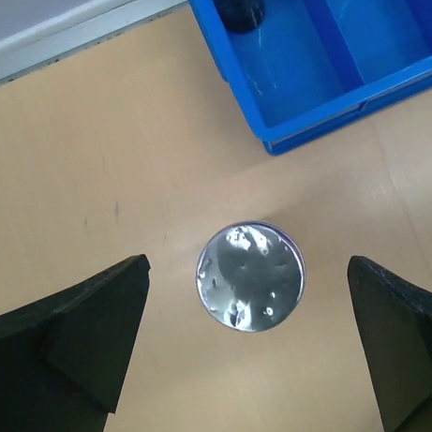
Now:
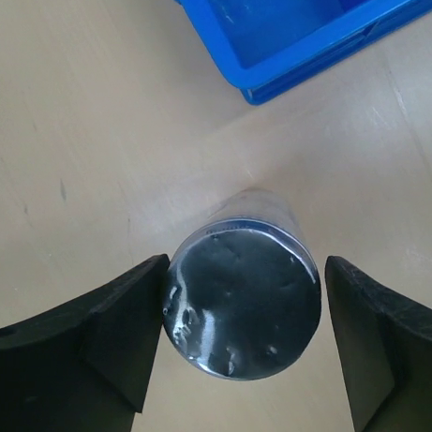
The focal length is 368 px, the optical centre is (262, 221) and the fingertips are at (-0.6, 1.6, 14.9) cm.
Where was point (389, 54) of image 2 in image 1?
[378, 126]
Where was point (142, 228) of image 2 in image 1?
[175, 244]
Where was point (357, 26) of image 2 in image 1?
[354, 102]
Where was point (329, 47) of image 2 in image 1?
[333, 116]
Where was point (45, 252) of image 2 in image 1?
[95, 257]
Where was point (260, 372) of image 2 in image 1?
[260, 326]
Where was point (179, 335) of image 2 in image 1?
[207, 293]
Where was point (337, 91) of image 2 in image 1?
[337, 150]
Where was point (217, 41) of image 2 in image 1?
[250, 108]
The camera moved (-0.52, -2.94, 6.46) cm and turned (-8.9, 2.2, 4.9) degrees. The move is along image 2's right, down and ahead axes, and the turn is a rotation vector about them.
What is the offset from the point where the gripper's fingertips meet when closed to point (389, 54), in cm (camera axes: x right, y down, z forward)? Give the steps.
Same point in image 1: (378, 126)
Lens distortion: small
With the camera's turn undone = (378, 126) rotated by (8.9, -2.2, -4.9) degrees = (357, 54)
Disparity in x = 357 − 389 = -32 px
Pixels from centre = 357 − 262 = 95 px
Depth = (focal length × move right − pixels from centre × move ahead) ÷ disparity = (368 × (-0.52) − 95 × 6.46) ÷ (-32) = (-191.36 − 613.7) ÷ (-32) = -805.06 ÷ (-32) = 25.2 cm
Right of the camera ≈ 8.8 cm
Down from the camera ≈ -11.6 cm
Offset = (right, down, depth) − fingertips = (8.8, -11.6, 25.2) − (-0.6, 1.6, 14.9) = (9.4, -13.2, 10.3) cm
If I closed now, would that point be between the fingertips? no
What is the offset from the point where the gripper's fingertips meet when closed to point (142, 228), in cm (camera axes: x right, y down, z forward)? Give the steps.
Same point in image 1: (175, 244)
Lens distortion: small
With the camera's turn undone = (175, 244) rotated by (8.9, -2.2, -4.9) degrees = (160, 195)
Disparity in y = 195 − 228 = -33 px
Pixels from centre = 195 − 221 = -26 px
Depth = (focal length × move down − pixels from centre × move ahead) ÷ disparity = (368 × (-2.94) − (-26) × 6.46) ÷ (-33) = (-1081.92 − (-167.96)) ÷ (-33) = -913.96 ÷ (-33) = 27.7 cm
Right of the camera = (x − centre x) × depth ÷ focal length = (142 − 262) × 27.7 ÷ 368 = -9.0 cm
Down from the camera = (y − centre y) × depth ÷ focal length = (228 − 221) × 27.7 ÷ 368 = 0.5 cm
Offset = (right, down, depth) − fingertips = (-9.0, 0.5, 27.7) − (-0.6, 1.6, 14.9) = (-8.4, -1.1, 12.8) cm
If I closed now, would that point be between the fingertips? no
